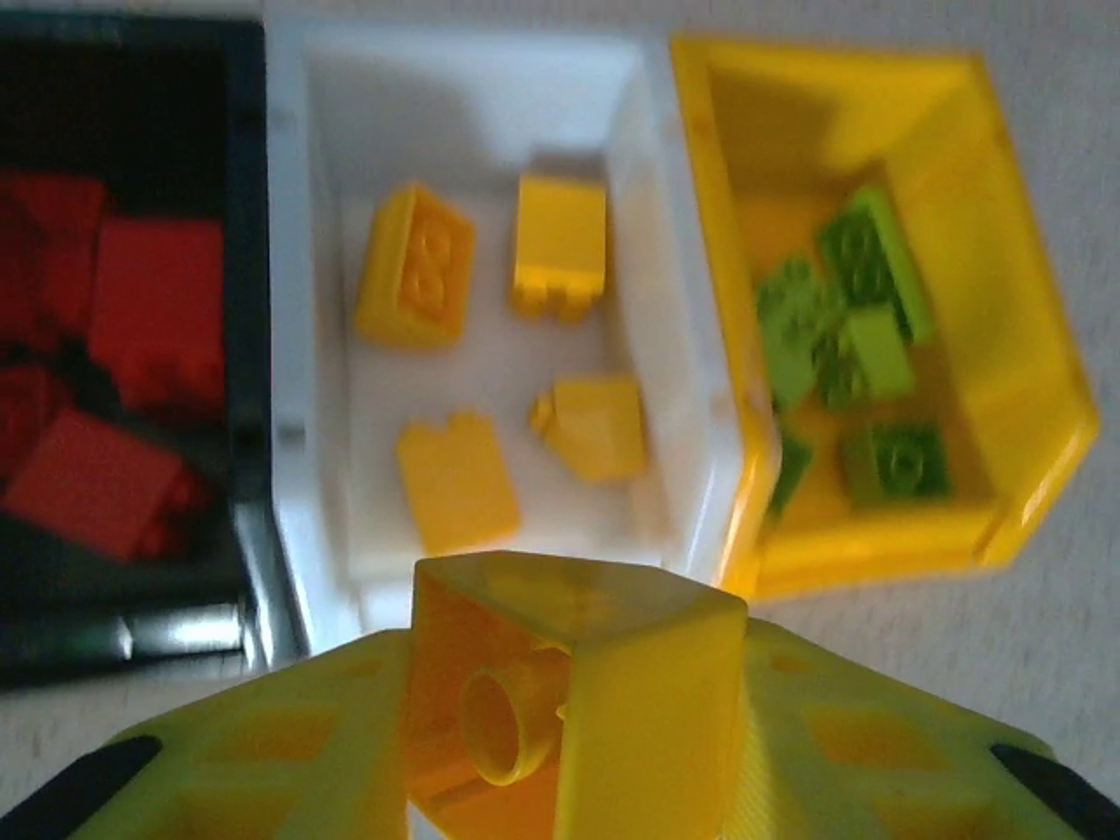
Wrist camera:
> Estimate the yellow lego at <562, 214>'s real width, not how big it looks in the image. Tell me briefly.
Close to 1.2 inches.
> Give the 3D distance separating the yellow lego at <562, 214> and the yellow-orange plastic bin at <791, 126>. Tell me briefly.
Close to 3.7 inches.
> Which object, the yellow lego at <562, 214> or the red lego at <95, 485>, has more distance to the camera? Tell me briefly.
The yellow lego is the farther one.
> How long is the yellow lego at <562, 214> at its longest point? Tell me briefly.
I'd say 1.9 inches.
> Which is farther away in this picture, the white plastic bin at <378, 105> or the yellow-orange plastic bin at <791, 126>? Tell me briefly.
The yellow-orange plastic bin is deeper.
